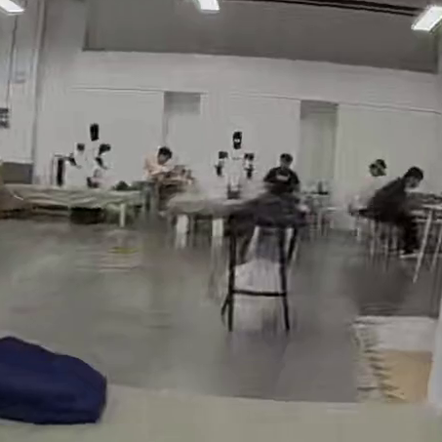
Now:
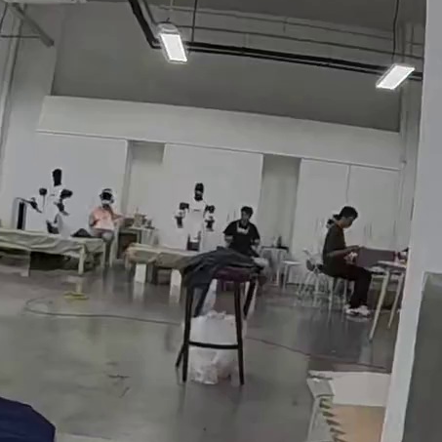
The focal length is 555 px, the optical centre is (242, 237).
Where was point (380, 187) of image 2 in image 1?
[420, 130]
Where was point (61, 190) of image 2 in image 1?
[99, 145]
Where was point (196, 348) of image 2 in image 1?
[241, 296]
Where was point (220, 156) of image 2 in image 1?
[256, 104]
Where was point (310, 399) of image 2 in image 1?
[357, 344]
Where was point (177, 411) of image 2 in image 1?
[223, 358]
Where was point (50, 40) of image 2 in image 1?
out of view
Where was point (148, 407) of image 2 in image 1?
[195, 355]
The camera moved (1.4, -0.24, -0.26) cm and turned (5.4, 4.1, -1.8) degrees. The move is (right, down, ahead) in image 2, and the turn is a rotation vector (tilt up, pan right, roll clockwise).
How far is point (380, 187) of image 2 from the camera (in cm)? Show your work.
In image 1: (420, 130)
Lens distortion: too large to triangulate
Depth by eye: about 889.1 cm
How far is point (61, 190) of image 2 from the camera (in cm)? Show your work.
In image 1: (99, 145)
Lens distortion: too large to triangulate
Depth by eye: about 875.4 cm
